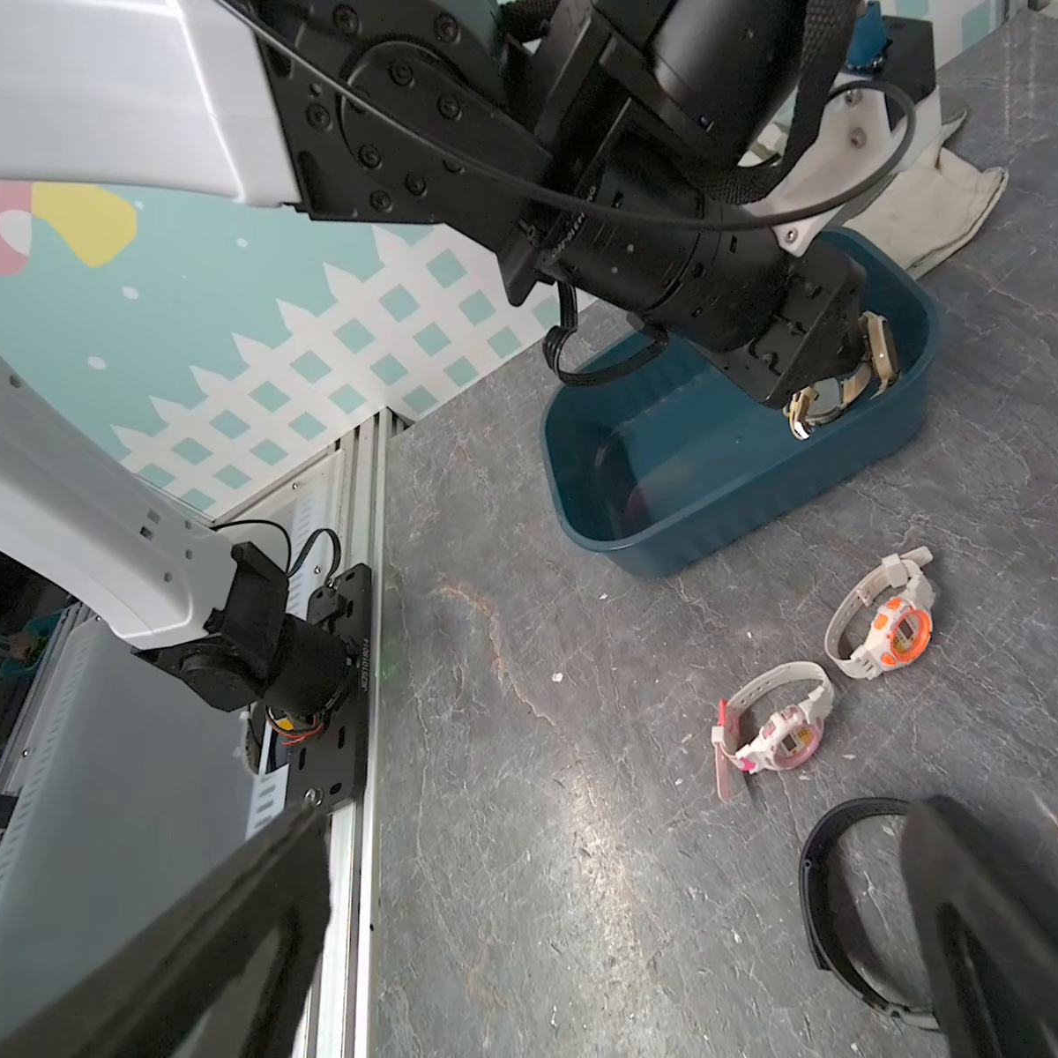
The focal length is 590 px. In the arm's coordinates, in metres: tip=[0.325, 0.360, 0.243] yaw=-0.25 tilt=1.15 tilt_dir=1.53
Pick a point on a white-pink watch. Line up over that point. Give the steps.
White-pink watch: at (778, 733)
Spot straight below the gripper: (835, 935)
Error right in the image: about -0.008 m
Error up in the image: about 0.074 m
Image right, in the arm's axes = (cos(yaw), sin(yaw)) = (cos(-0.25), sin(-0.25)) = (0.969, -0.247)
Image up, in the arm's axes = (-sin(yaw), cos(yaw)) = (0.247, 0.969)
Move = error right * image right + error up * image up = -0.008 * (0.969, -0.247) + 0.074 * (0.247, 0.969) = (0.011, 0.074) m
Target = tip + move = (0.325, 0.360) + (0.011, 0.074) = (0.336, 0.434) m
Length of the move = sqrt(0.011^2 + 0.074^2) = 0.075 m
Lined up to begin with (within 0.02 m)? 0.075 >= 0.02, so no
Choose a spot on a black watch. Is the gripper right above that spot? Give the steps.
Black watch: at (842, 897)
Spot straight below the gripper: (835, 935)
Error right in the image: about 0.004 m
Error up in the image: about 0.013 m
Image right, in the arm's axes = (cos(yaw), sin(yaw)) = (cos(-0.25), sin(-0.25)) = (0.969, -0.247)
Image up, in the arm's axes = (-sin(yaw), cos(yaw)) = (0.247, 0.969)
Move = error right * image right + error up * image up = 0.004 * (0.969, -0.247) + 0.013 * (0.247, 0.969) = (0.007, 0.012) m
Target = tip + move = (0.325, 0.360) + (0.007, 0.012) = (0.332, 0.372) m
Length of the move = sqrt(0.007^2 + 0.012^2) = 0.014 m
Lined up (within 0.02 m)? 0.014 < 0.02, so yes
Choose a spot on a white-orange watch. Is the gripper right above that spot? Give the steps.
White-orange watch: at (882, 631)
Spot straight below the gripper: (835, 935)
Error right in the image: about 0.049 m
Error up in the image: about 0.112 m
Image right, in the arm's axes = (cos(yaw), sin(yaw)) = (cos(-0.25), sin(-0.25)) = (0.969, -0.247)
Image up, in the arm's axes = (-sin(yaw), cos(yaw)) = (0.247, 0.969)
Move = error right * image right + error up * image up = 0.049 * (0.969, -0.247) + 0.112 * (0.247, 0.969) = (0.075, 0.096) m
Target = tip + move = (0.325, 0.360) + (0.075, 0.096) = (0.400, 0.456) m
Length of the move = sqrt(0.075^2 + 0.096^2) = 0.122 m
Lined up (within 0.02 m)? 0.122 >= 0.02, so no
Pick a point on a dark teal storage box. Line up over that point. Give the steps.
Dark teal storage box: at (741, 512)
Spot straight below the gripper: (835, 935)
Error right in the image: about -0.009 m
Error up in the image: about 0.194 m
Image right, in the arm's axes = (cos(yaw), sin(yaw)) = (cos(-0.25), sin(-0.25)) = (0.969, -0.247)
Image up, in the arm's axes = (-sin(yaw), cos(yaw)) = (0.247, 0.969)
Move = error right * image right + error up * image up = -0.009 * (0.969, -0.247) + 0.194 * (0.247, 0.969) = (0.039, 0.190) m
Target = tip + move = (0.325, 0.360) + (0.039, 0.190) = (0.364, 0.550) m
Length of the move = sqrt(0.039^2 + 0.190^2) = 0.194 m
Lined up to begin with (within 0.02 m)? 0.194 >= 0.02, so no
